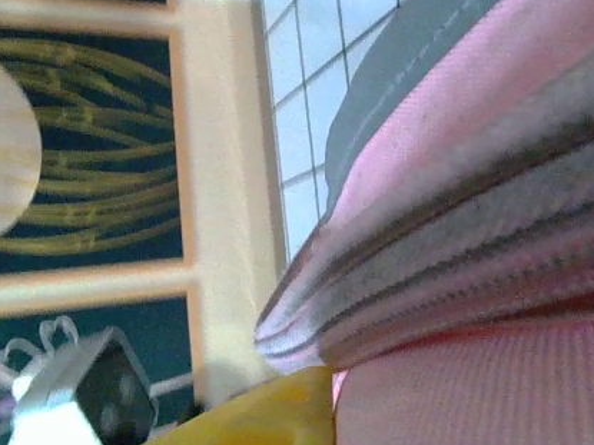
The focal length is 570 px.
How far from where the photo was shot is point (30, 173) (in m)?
0.700

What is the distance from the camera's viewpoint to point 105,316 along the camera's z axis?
28.16 inches

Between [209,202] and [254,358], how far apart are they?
0.217 m

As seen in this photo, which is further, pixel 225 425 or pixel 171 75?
pixel 171 75

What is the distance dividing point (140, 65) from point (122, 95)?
0.050 m

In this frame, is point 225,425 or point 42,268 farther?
point 42,268

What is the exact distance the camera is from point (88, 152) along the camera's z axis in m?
0.726

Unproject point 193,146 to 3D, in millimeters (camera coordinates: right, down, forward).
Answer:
(-139, -103, 774)

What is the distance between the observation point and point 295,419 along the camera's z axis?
2.91 inches

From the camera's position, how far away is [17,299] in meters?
0.683

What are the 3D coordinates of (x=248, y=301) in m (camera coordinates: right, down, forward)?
(-0.064, 0.105, 0.778)

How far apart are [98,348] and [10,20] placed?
0.627 m

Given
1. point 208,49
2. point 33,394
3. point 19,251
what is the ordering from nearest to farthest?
point 33,394
point 19,251
point 208,49

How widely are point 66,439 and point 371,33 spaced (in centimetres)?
40.4

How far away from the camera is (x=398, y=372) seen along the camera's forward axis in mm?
80

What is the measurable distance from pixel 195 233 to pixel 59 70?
10.50 inches

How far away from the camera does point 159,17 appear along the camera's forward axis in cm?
77.7

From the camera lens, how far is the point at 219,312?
2.510ft

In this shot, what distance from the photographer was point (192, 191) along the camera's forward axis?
767mm

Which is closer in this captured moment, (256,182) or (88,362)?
(88,362)

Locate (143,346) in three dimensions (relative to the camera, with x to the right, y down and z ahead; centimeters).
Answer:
(-18.9, 15.4, 72.8)

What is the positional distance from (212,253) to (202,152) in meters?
0.138

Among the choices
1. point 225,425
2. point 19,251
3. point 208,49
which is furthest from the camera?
point 208,49
